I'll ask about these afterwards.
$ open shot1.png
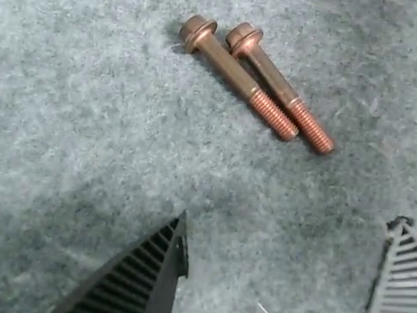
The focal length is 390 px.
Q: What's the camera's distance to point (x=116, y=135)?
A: 17.9 cm
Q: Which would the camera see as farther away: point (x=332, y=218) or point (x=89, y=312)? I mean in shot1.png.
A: point (x=332, y=218)
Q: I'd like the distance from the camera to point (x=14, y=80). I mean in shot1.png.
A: 18.1 cm
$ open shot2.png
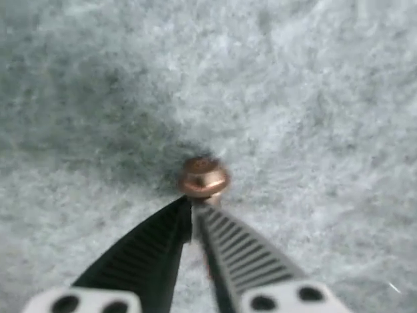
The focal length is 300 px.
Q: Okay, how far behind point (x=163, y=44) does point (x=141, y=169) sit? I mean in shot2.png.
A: 2.2 cm
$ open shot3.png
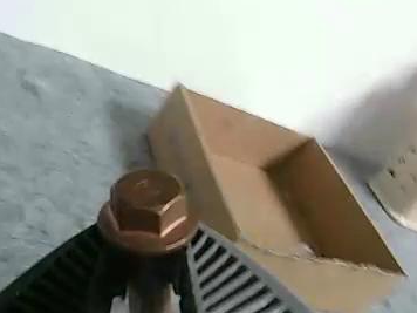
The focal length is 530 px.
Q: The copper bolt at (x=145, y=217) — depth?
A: 11.2 cm
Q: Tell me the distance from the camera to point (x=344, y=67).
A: 60.2 cm
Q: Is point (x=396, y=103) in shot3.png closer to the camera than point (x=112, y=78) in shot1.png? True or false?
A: false
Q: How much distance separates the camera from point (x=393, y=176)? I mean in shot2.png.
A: 11.7 cm
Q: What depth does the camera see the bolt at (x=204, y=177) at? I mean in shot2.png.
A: 10.9 cm
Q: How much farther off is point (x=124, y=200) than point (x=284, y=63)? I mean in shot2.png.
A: 2.7 cm
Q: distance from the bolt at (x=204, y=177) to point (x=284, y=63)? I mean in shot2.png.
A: 4.7 cm
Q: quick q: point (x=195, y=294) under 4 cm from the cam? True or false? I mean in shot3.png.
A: false
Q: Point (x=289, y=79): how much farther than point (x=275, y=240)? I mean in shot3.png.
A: 14.2 cm
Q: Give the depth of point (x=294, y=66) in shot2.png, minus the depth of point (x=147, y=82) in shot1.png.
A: -9.7 cm
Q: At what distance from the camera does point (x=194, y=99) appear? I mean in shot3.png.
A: 44.1 cm
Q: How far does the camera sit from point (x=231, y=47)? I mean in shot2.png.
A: 9.1 cm
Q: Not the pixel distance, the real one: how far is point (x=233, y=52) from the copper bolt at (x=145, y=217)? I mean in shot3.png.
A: 44.4 cm
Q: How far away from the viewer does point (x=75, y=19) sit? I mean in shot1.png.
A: 19.8 cm
